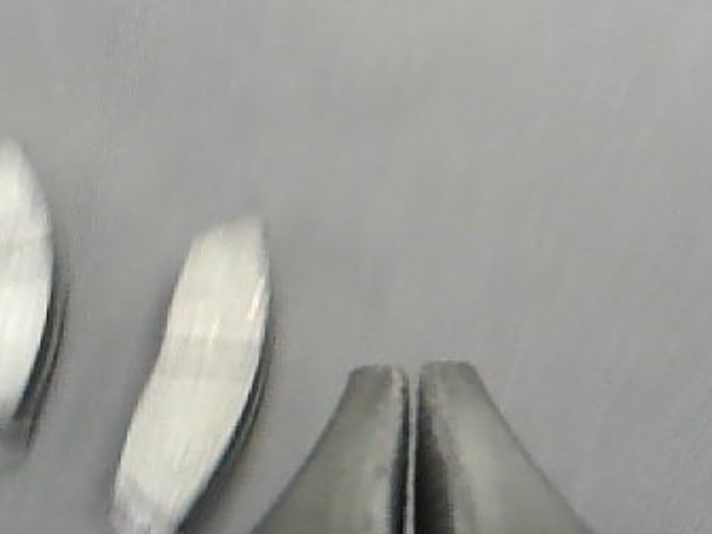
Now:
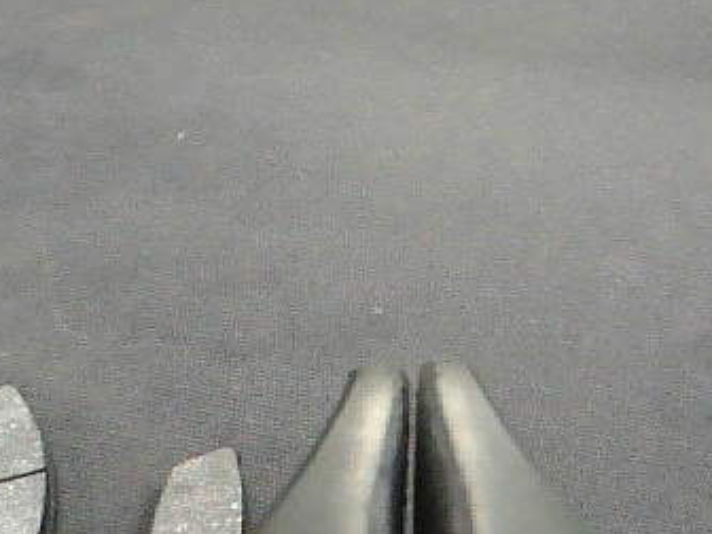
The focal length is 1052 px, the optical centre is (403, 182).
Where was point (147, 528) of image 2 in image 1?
[166, 304]
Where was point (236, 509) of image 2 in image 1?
[262, 286]
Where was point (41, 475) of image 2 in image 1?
[48, 245]
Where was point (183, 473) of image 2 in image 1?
[205, 244]
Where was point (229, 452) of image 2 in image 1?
[256, 221]
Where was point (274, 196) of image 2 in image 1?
out of view
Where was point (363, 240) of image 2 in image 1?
out of view
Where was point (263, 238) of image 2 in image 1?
out of view
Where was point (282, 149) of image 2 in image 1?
out of view
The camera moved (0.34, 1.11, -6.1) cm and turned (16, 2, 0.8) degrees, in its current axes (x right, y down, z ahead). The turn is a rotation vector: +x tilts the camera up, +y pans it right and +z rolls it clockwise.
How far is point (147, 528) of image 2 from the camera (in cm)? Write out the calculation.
Match in image 1: (166, 304)
Lens distortion: small
Corrected for the turn = (166, 304) rotated by (-16, -2, -0.8) degrees = (111, 627)
Parallax in y = 627 − 528 = 99 px
Pixels from centre = 627 − 182 = 445 px
Depth = (focal length × move down − pixels from centre × move ahead) ÷ parallax = (1052 × 1.11 − 445 × (-6.1)) ÷ 99 = (1167.72 − (-2714.5)) ÷ 99 = 3882.22 ÷ 99 = 39.2 cm
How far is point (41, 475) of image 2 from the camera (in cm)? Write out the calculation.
Match in image 1: (48, 245)
Lens distortion: small
Corrected for the turn = (48, 245) rotated by (-16, -2, -0.8) degrees = (-13, 562)
Parallax in y = 562 − 475 = 87 px
Pixels from centre = 562 − 182 = 380 px
Depth = (focal length × move down − pixels from centre × move ahead) ÷ parallax = (1052 × 1.11 − 380 × (-6.1)) ÷ 87 = (1167.72 − (-2318)) ÷ 87 = 3485.72 ÷ 87 = 40.1 cm
